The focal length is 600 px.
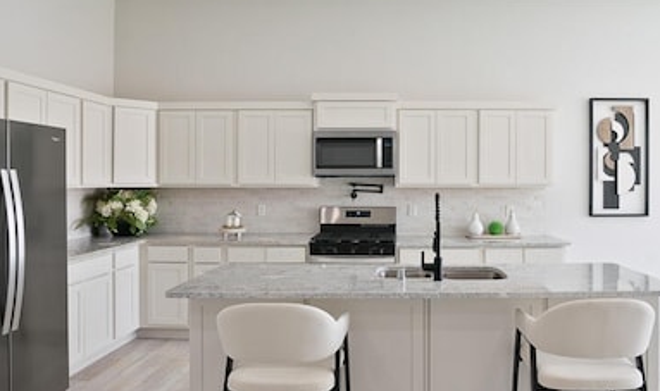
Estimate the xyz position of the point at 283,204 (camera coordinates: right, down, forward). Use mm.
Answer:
(-420, 81, 5708)

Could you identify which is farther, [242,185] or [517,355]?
[242,185]

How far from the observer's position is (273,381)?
2.46 m

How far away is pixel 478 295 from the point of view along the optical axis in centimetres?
253

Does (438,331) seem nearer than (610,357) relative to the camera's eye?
No

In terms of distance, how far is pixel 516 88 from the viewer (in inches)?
215

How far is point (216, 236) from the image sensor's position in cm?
539

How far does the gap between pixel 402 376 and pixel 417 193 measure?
2.82 m

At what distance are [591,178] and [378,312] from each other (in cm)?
340

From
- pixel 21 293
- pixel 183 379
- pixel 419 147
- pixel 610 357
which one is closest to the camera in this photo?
pixel 610 357

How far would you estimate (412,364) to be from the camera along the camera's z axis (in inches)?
114

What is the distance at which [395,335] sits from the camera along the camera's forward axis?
290 centimetres

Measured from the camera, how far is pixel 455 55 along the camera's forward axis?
552 centimetres

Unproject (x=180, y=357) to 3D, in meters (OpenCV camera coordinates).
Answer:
(-1.13, 1.25, 4.76)

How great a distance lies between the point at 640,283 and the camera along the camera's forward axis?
2.71m

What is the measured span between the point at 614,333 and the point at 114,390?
3178 millimetres

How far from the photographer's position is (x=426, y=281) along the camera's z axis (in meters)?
2.86

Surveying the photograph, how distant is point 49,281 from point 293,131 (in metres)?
2.43

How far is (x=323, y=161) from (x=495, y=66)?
6.12ft

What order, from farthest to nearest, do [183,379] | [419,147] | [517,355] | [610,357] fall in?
[419,147]
[183,379]
[517,355]
[610,357]

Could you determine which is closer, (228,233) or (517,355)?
(517,355)

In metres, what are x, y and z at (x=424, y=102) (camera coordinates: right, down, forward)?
(0.84, -0.81, 5.18)

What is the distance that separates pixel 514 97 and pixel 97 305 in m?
3.93
